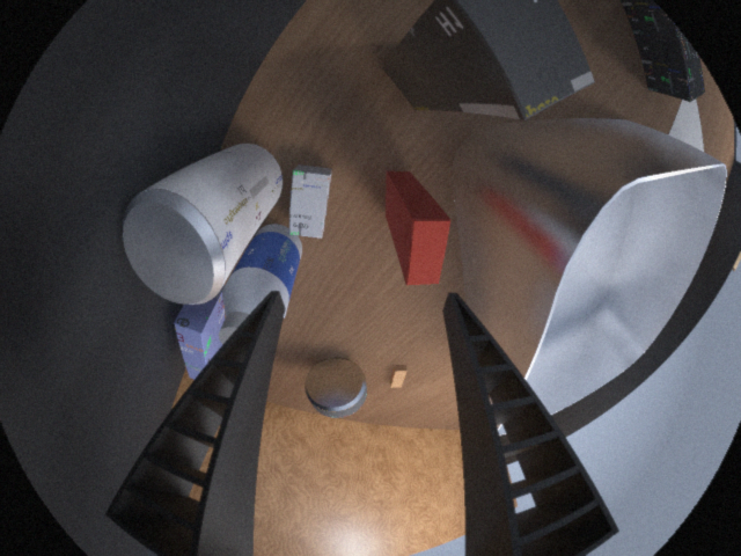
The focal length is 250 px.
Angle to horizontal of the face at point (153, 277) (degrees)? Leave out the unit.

0

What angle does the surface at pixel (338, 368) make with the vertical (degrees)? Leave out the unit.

0

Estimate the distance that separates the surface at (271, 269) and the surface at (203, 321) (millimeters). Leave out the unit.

114

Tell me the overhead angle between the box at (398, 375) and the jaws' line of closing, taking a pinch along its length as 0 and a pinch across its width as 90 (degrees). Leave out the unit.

87

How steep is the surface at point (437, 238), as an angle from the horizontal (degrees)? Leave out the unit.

0

